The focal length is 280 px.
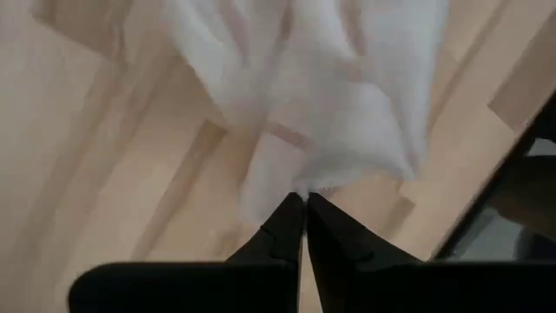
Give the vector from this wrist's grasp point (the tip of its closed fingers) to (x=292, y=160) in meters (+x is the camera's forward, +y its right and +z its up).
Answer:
(0.061, -0.003, 0.019)

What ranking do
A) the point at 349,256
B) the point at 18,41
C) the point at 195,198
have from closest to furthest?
the point at 349,256 < the point at 18,41 < the point at 195,198

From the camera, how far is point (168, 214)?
0.18 m

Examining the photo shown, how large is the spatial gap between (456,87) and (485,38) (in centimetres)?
3.7

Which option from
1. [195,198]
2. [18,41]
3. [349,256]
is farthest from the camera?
[195,198]

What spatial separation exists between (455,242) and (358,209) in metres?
0.12

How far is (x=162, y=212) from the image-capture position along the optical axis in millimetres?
178

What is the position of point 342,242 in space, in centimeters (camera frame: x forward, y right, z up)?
(6.7, 1.5, -2.0)

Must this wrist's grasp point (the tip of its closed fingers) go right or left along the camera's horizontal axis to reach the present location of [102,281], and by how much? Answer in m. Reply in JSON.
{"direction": "left", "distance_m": 0.032}

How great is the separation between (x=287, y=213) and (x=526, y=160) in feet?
0.87

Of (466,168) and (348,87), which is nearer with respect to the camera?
(348,87)

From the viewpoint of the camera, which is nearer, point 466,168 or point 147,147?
point 147,147

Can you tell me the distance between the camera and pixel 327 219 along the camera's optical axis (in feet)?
0.26

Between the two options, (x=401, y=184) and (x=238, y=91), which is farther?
(x=401, y=184)

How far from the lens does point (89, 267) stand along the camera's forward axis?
6.98 inches

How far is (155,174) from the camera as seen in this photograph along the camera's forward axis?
0.17 meters

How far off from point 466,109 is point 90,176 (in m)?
0.26

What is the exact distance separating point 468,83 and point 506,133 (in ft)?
0.21

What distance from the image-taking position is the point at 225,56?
0.16 meters

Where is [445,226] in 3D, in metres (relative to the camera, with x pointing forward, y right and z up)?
(0.247, 0.146, -0.059)

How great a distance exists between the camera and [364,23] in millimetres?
165

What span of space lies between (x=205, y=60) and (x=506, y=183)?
10.58 inches

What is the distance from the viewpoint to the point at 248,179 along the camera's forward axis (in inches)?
7.03

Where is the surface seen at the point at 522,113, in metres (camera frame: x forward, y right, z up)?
(0.226, 0.196, 0.038)

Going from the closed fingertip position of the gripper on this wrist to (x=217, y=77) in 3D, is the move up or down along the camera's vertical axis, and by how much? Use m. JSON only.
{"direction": "up", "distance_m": 0.065}

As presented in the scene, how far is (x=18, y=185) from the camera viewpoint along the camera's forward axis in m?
0.15

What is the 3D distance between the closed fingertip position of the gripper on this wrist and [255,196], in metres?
0.07
